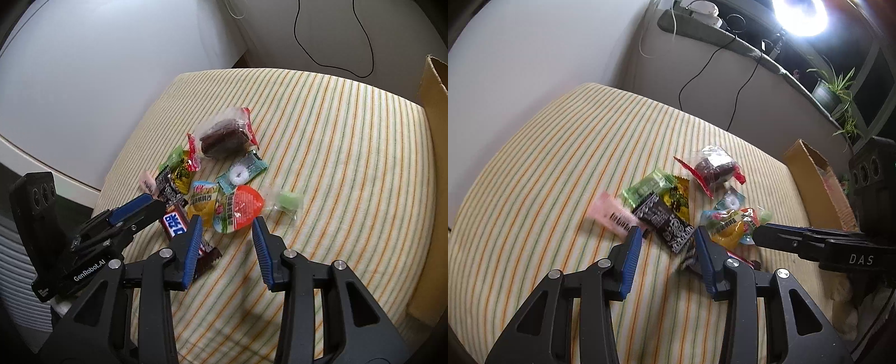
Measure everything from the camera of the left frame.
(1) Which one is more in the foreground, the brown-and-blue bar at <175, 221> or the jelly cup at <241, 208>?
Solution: The jelly cup.
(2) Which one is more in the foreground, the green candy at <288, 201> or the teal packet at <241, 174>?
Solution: The green candy.
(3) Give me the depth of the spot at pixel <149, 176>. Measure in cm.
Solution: ~20.8 centimetres.
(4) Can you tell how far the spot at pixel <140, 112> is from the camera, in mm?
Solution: ~325 millimetres.
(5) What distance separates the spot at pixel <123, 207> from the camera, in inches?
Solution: ~6.4 inches.
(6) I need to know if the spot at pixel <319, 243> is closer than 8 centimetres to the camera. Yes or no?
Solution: No.
